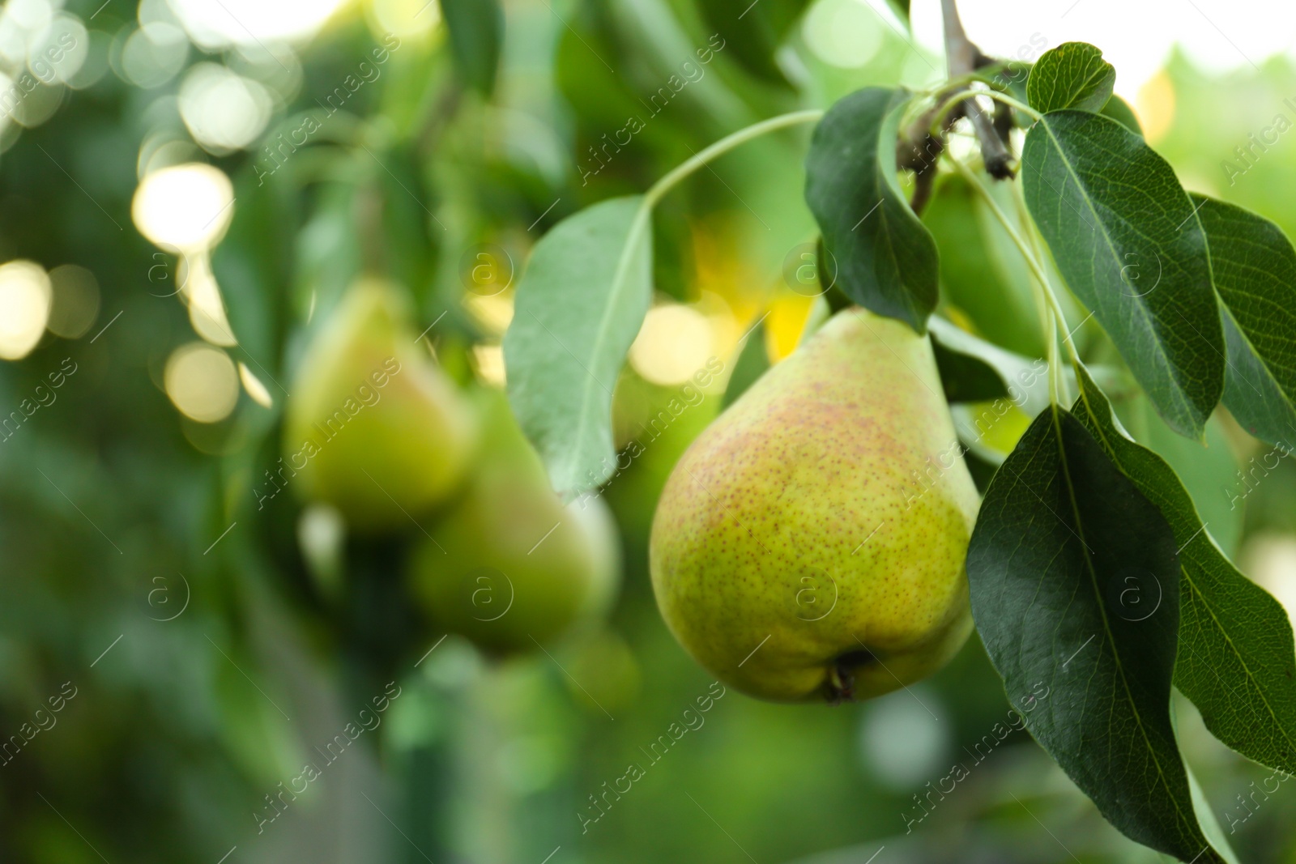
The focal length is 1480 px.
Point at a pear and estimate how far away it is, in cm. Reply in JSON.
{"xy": [820, 522], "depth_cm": 28.4}
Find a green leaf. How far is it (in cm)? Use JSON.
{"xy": [1131, 257], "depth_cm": 27.3}
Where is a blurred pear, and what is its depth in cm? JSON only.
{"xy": [516, 551], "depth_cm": 53.7}
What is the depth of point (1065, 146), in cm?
27.7
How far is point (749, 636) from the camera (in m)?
0.29
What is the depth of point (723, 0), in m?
0.44
